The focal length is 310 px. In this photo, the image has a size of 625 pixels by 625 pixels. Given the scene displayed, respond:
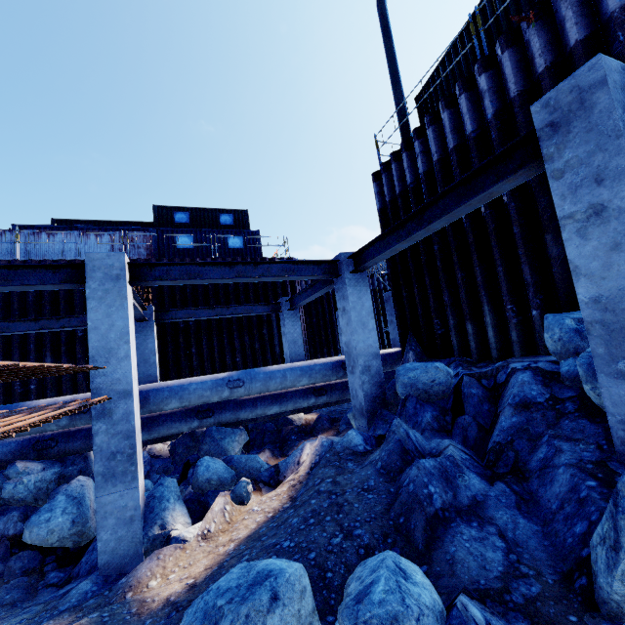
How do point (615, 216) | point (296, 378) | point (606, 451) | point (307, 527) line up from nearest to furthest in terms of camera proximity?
1. point (615, 216)
2. point (606, 451)
3. point (307, 527)
4. point (296, 378)

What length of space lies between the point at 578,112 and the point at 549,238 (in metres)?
3.07

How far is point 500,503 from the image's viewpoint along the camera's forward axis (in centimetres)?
312

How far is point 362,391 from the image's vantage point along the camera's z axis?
22.6ft

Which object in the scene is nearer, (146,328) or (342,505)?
(342,505)

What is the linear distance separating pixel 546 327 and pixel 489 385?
1248 millimetres

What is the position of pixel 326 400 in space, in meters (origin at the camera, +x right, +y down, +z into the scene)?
(0.43, 2.66, 9.39)

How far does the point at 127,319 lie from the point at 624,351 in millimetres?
6555

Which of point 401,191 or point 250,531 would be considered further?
point 401,191

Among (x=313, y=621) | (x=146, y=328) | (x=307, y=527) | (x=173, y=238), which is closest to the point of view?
(x=313, y=621)

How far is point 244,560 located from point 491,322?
6.05 m

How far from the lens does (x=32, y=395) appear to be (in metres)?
12.3

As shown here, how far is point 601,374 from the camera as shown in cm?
290

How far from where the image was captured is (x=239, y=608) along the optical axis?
189 centimetres

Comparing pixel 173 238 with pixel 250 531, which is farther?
pixel 173 238

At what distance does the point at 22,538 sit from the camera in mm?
5328

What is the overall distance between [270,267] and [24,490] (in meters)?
6.58

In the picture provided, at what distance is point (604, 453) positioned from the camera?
9.76 feet

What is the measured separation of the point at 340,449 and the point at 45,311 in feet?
45.6

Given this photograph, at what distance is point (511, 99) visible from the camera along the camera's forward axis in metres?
5.88

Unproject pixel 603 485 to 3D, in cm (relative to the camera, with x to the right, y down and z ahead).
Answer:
(245, 146, 263)

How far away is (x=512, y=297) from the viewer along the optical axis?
6.17m

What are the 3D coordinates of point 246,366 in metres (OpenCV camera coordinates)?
(-3.29, 2.70, 15.58)
